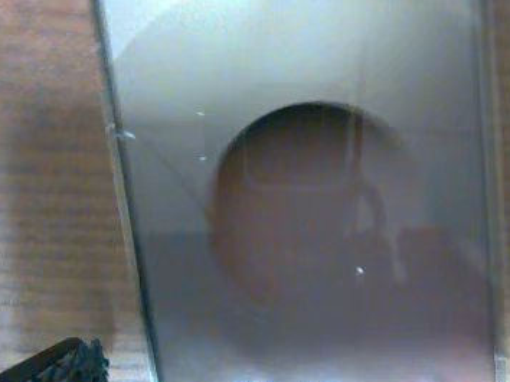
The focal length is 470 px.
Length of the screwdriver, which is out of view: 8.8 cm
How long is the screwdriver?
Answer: 8.8 cm
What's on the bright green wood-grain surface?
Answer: The surface is brown, not green; a shiny grey rectangular object is on it.
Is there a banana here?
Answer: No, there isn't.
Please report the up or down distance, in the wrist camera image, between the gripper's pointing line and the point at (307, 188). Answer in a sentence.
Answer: The TCP, moving up or down in the tool frame to center on the point at (307, 188), needs to go 1.2 inches up.
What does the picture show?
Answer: A shiny grey rectangular object with a dark round area in its middle lies on a brown wood-grain surface, with a black gripper tip at the lower left.
